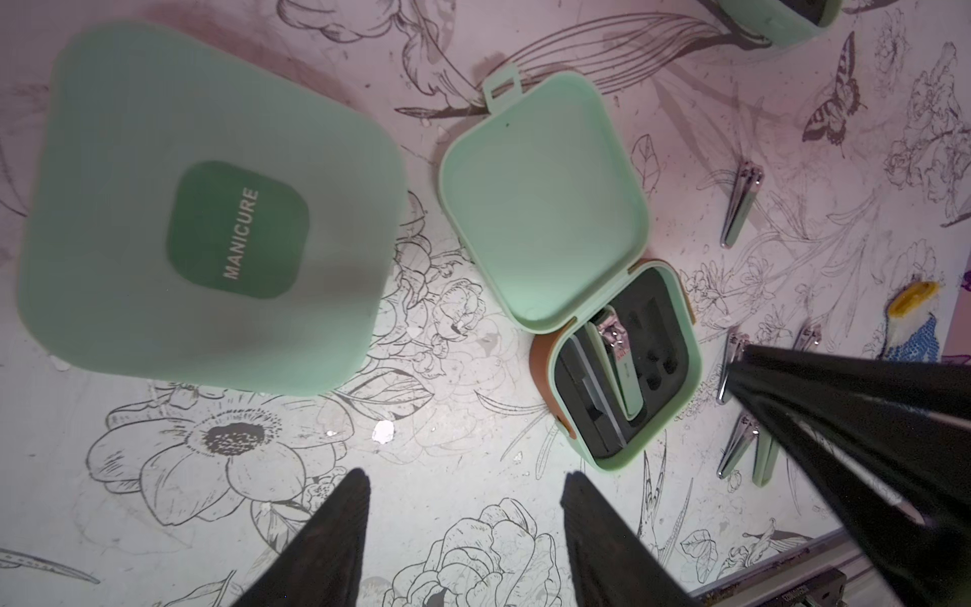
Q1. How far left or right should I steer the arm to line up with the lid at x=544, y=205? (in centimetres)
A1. Right by 4.2 cm.

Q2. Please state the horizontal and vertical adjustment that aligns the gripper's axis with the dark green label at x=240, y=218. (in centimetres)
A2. Left by 8.0 cm and up by 5.8 cm.

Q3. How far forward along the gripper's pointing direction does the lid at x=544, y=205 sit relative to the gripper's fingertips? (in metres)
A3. 0.131 m.

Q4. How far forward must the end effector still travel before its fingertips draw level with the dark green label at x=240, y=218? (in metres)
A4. 0.056 m.

